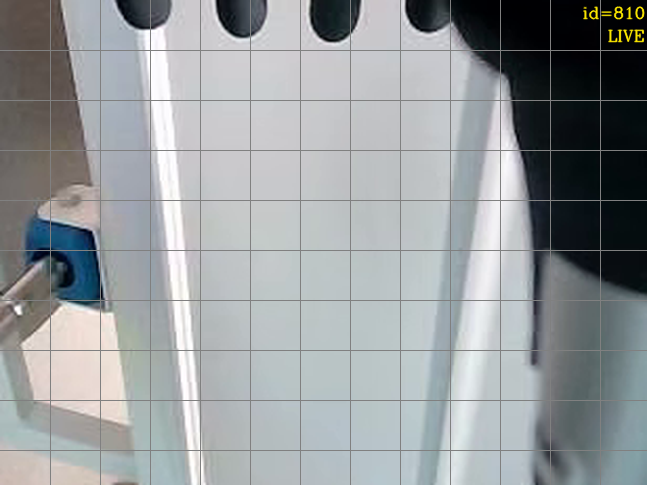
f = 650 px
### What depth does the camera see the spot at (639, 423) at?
Approximately 7.1 centimetres.

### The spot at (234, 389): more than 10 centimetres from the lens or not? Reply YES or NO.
YES

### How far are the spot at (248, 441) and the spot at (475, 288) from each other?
About 10.9 centimetres.

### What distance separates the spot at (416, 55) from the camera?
It's 16.5 centimetres away.

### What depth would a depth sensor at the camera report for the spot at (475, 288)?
I'd estimate 18.5 centimetres.

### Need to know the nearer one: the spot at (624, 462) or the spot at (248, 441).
It looks like the spot at (624, 462) is nearer.

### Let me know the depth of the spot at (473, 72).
That's 16.1 centimetres.

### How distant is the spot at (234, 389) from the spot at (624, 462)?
It comes to 17.3 centimetres.

